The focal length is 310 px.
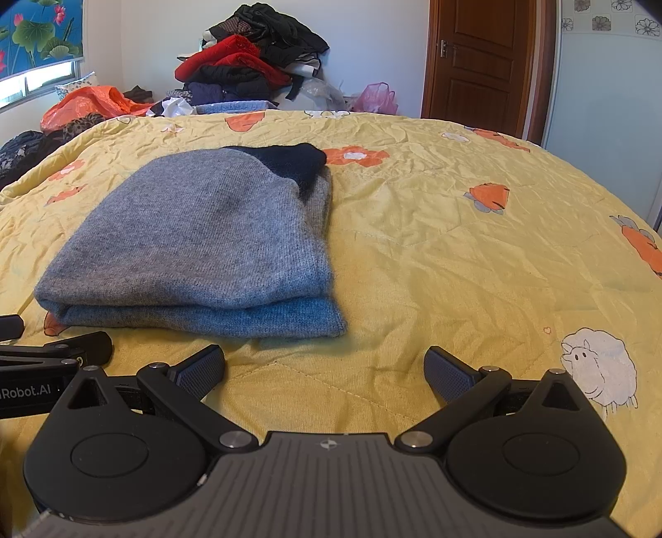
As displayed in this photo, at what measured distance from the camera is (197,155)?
0.904 ft

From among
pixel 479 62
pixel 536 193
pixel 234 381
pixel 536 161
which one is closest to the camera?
pixel 234 381

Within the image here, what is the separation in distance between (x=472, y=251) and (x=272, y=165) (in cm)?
18.5

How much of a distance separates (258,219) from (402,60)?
7.669 ft

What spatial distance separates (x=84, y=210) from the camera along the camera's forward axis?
0.924 ft

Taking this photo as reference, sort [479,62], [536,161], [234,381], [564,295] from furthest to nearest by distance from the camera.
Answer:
1. [479,62]
2. [536,161]
3. [564,295]
4. [234,381]

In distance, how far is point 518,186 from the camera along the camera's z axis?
0.352 metres

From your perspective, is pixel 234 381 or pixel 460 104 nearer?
pixel 234 381

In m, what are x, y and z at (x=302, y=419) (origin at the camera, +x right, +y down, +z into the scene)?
(-0.010, 0.060, 0.119)

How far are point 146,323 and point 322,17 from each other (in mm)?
2448

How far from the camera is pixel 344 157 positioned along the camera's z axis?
1.295 ft

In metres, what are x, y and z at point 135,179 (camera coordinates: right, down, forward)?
(-0.170, -0.086, 0.226)

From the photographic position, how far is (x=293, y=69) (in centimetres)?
159.1

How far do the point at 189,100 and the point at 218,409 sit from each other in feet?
5.797

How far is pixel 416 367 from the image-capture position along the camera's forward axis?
142mm

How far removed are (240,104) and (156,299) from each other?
90.0 cm

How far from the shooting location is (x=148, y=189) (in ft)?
0.688

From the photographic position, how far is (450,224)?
0.828 ft

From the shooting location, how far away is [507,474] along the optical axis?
0.040 meters

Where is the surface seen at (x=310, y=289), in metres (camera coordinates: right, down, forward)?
(-0.007, 0.006, 0.139)

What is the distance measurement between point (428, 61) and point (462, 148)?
195.2 centimetres

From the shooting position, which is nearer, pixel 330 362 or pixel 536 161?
pixel 330 362

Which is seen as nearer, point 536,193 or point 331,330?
point 331,330
